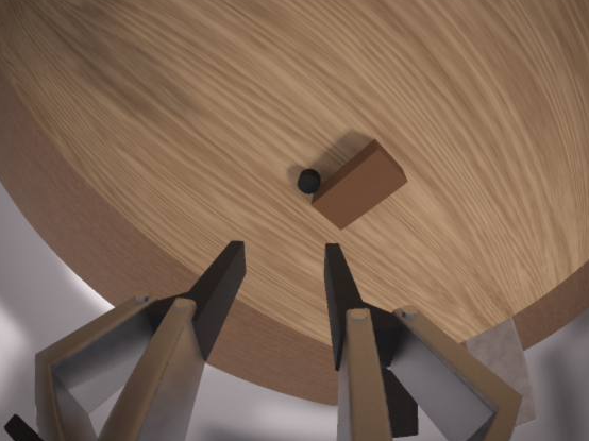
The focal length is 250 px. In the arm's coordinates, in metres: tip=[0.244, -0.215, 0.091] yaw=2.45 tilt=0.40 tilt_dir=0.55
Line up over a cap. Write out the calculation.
Cap: at (308, 181)
Where the gripper would land: (314, 152)
Offset right in the picture ~ -0.004 m
Offset up in the picture ~ -0.024 m
Picture right, in the arm's axes = (cos(yaw), sin(yaw)) = (cos(2.45), sin(2.45)) = (-0.770, 0.638)
Picture up, in the arm's axes = (-sin(yaw), cos(yaw)) = (-0.638, -0.770)
Move = offset right * picture right + offset up * picture up = -0.004 * (-0.770, 0.638) + (-0.024) * (-0.638, -0.770) = (0.018, 0.016) m
New position = tip + move = (0.244, -0.215) + (0.018, 0.016) = (0.262, -0.199) m
Distance to move = sqrt(0.018**2 + 0.016**2) = 0.024 m
Lined up before the move (within 0.02 m)? 0.024 >= 0.02, so no
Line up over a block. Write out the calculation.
Block: at (358, 185)
Where the gripper would land: (314, 152)
Offset right in the picture ~ 0.042 m
Offset up in the picture ~ -0.017 m
Picture right, in the arm's axes = (cos(yaw), sin(yaw)) = (cos(2.45), sin(2.45)) = (-0.770, 0.638)
Picture up, in the arm's axes = (-sin(yaw), cos(yaw)) = (-0.638, -0.770)
Move = offset right * picture right + offset up * picture up = 0.042 * (-0.770, 0.638) + (-0.017) * (-0.638, -0.770) = (-0.021, 0.040) m
New position = tip + move = (0.244, -0.215) + (-0.021, 0.040) = (0.223, -0.175) m
Distance to move = sqrt((-0.021)**2 + 0.040**2) = 0.045 m
Lined up before the move (within 0.02 m)? 0.045 >= 0.02, so no
